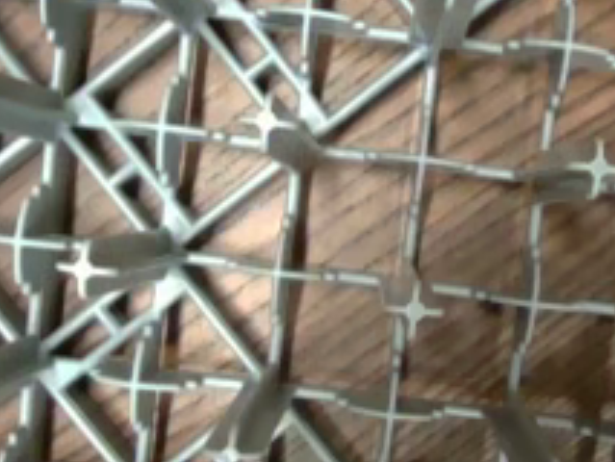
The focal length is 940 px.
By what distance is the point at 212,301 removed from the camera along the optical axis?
0.966ft

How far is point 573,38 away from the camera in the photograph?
0.926 ft

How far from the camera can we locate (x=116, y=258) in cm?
25.0

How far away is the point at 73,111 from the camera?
28.9 cm

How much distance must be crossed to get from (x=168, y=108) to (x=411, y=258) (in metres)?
0.086

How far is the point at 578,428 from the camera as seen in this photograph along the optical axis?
0.919ft

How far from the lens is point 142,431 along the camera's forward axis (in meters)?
0.297

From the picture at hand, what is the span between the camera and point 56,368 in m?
0.292

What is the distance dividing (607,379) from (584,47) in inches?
4.06

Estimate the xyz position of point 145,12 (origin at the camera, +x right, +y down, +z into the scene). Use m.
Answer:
(-0.047, -0.065, 0.291)

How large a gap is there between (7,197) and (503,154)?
0.153m

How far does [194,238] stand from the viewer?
29.6cm

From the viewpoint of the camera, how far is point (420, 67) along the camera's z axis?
0.942 feet

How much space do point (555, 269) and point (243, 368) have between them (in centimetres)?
10.3

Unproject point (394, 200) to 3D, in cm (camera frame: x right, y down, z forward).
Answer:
(2.8, -0.9, 29.1)

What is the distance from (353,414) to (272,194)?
7.4 centimetres

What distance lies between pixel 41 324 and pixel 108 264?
6.3 centimetres

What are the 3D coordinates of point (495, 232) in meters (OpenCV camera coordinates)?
(0.059, 0.001, 0.288)
